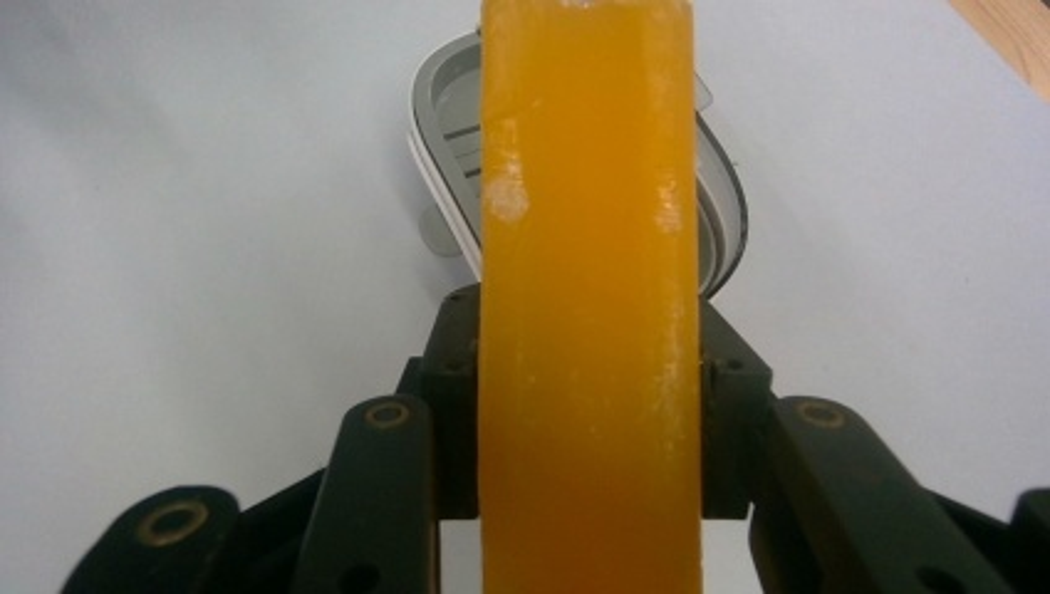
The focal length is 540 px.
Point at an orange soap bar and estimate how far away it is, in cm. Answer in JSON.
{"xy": [588, 399], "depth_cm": 6.9}
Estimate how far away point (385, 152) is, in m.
0.236
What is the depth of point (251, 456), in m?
0.210
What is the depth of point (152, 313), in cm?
22.2
